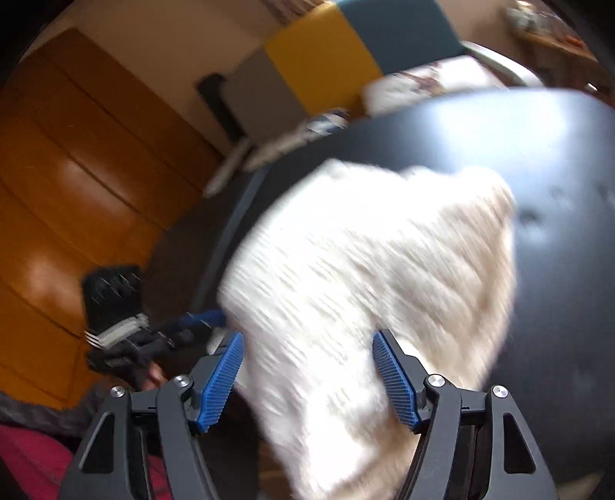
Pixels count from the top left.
Please compare point (128, 222) and point (206, 116) and say which is nearer to the camera.
point (128, 222)
Which one is closer to the lens, point (208, 183) or point (311, 74), in this image?
point (311, 74)
distance camera point (258, 219)
about 19.3 in
In this image, which is closer: point (119, 157) or point (185, 182)?
point (119, 157)
how far apart point (258, 219) and point (185, 182)
about 45.6 in
Can you estimate how far point (208, 183) is from point (128, 222)?
about 24.5 in
